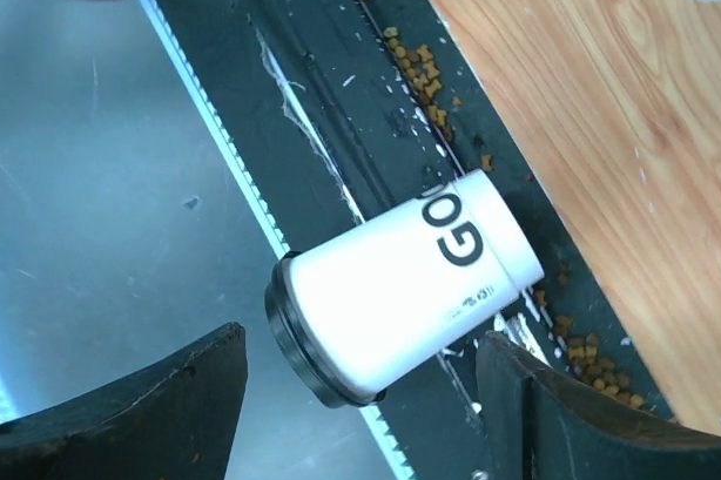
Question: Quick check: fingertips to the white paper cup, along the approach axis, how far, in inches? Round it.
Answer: 2 inches ahead.

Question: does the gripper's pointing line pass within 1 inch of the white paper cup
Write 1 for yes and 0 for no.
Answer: 0

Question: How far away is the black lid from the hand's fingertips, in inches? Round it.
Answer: About 3 inches straight-line.

